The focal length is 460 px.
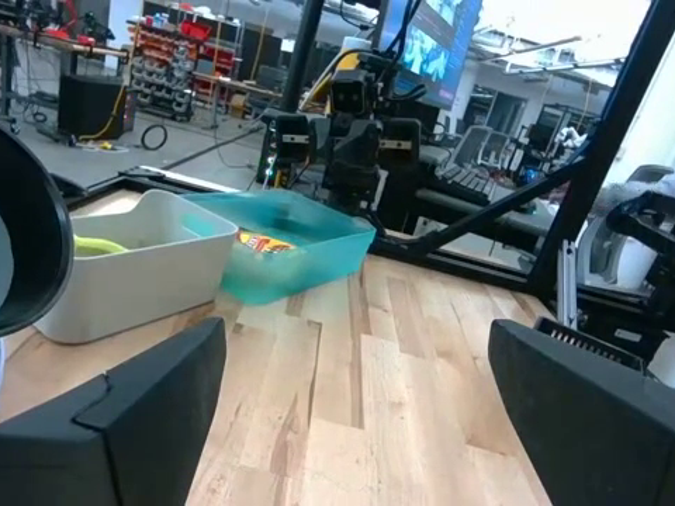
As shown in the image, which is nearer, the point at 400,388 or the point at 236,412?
the point at 236,412

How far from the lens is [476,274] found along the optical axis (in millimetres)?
837

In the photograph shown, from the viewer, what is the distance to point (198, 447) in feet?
0.294

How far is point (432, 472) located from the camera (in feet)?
1.246

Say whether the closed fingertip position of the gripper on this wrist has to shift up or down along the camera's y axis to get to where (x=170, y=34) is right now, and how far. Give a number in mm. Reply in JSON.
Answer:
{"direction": "up", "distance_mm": 1856}

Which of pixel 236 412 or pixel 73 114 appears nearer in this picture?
pixel 236 412

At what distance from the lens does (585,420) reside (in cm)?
7.6

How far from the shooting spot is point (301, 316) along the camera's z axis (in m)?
0.545

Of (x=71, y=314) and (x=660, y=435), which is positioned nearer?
(x=660, y=435)

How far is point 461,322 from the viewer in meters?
0.645

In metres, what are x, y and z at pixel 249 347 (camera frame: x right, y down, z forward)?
(-0.090, 0.097, 0.461)

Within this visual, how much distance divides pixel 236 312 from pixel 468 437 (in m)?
0.275

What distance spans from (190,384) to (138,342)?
14.66 inches

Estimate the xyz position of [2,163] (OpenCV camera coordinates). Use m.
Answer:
(-0.178, -0.048, 0.232)

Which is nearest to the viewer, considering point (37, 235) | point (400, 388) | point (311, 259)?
point (37, 235)

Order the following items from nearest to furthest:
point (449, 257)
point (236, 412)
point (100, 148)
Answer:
point (236, 412) < point (449, 257) < point (100, 148)

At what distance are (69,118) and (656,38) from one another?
364.1 cm

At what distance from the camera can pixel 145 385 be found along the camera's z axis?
69 mm

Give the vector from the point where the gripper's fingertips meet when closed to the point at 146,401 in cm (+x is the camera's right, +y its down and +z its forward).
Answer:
(-3.4, 0.3, -4.2)

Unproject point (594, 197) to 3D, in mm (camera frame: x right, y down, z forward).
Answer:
(401, -87, 728)

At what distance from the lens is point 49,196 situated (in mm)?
234

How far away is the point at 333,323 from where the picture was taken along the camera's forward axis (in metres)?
0.552

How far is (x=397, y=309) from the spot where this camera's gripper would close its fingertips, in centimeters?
52.6

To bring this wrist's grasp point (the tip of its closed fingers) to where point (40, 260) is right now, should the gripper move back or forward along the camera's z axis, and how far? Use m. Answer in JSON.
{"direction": "forward", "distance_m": 0.122}

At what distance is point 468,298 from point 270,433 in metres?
0.453

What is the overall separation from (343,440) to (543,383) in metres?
0.328

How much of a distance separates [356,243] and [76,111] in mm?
3405
